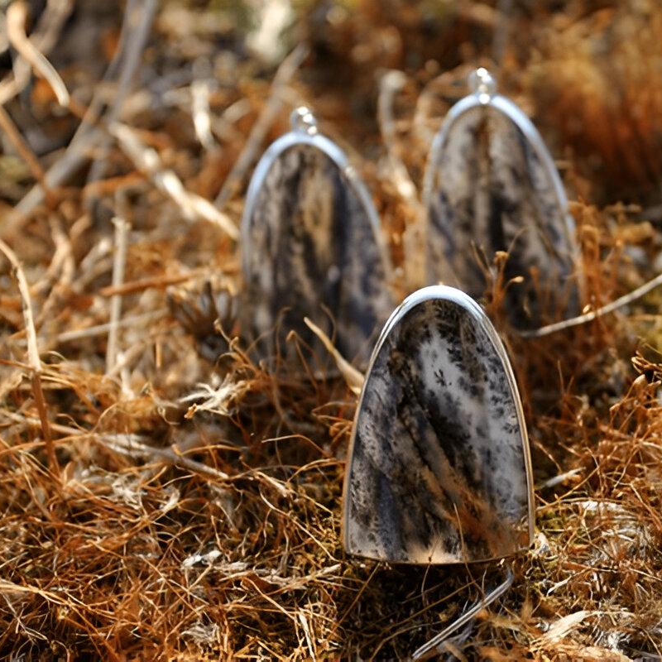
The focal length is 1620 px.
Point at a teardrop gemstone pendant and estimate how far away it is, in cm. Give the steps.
Pixel: (438, 441)
Endpoints: (435, 562), (442, 286)
Span in the image = √((442 - 435)² + (562 - 286)²) = 276 px
Real span ≈ 3.1 cm
Depth = focal length × real span / span in the image = 1620 × 3.1 / 276 = 18.2 cm
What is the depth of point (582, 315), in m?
0.218
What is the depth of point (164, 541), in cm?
19.7
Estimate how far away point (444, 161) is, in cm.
21.5
